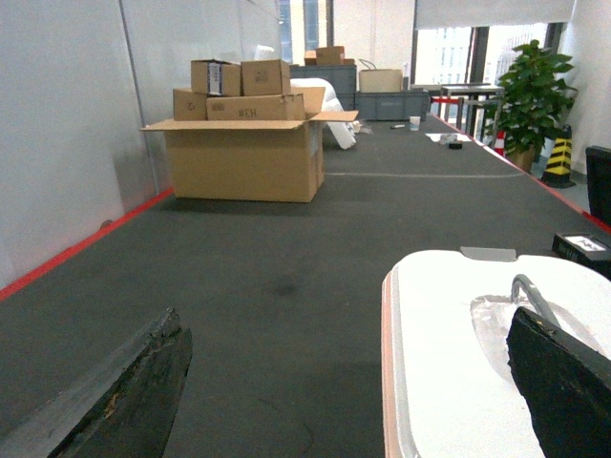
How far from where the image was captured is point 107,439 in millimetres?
68

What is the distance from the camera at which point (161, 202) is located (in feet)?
4.081

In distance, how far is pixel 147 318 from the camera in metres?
0.663

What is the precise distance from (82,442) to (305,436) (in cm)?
42.3

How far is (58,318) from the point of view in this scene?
673 mm

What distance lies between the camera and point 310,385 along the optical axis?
0.509 meters

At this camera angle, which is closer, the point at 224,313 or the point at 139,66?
the point at 224,313

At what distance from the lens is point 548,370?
0.085 m

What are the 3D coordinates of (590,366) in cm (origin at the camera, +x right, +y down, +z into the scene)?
(5.3, 2.5, 7.4)

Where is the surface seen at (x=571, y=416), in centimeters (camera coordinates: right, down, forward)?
(5.3, 3.7, 7.9)

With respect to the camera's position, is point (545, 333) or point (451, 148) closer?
point (545, 333)

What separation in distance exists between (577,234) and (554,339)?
3.042 ft

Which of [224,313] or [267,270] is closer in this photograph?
[224,313]

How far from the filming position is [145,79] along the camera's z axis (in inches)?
48.84

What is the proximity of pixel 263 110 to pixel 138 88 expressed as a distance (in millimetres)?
419

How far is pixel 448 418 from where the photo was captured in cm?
26.1

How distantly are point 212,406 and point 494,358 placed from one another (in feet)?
1.119

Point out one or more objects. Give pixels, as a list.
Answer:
- potted green plant [530, 100]
- yellow-and-black striped cone [557, 158]
- open brown cardboard carton [244, 158]
